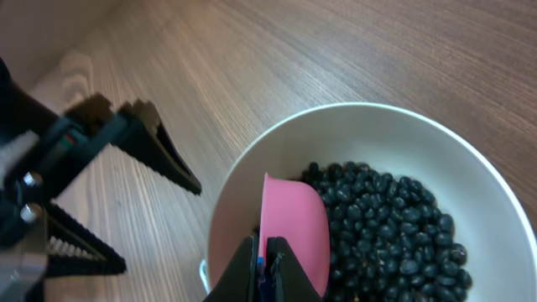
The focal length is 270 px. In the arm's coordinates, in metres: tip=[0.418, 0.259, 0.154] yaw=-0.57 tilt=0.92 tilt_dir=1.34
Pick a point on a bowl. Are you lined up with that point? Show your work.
Bowl: at (377, 134)
Where the gripper would land if lowered straight down: (328, 261)
Error right in the image ≈ 0.044 m
Error up in the image ≈ 0.077 m
Image right, in the arm's axes = (cos(yaw), sin(yaw)) = (cos(-0.57), sin(-0.57)) = (0.842, -0.540)
Image up, in the arm's axes = (-sin(yaw), cos(yaw)) = (0.540, 0.842)
Move = error right × image right + error up × image up = 0.044 × (0.842, -0.540) + 0.077 × (0.540, 0.842) = (0.079, 0.041) m
Goal = tip + move = (0.418, 0.259) + (0.079, 0.041) = (0.497, 0.300) m
Distance to move = √(0.079² + 0.041²) = 0.089 m
Lined up (within 0.02 m)? 0.089 ≥ 0.02, so no
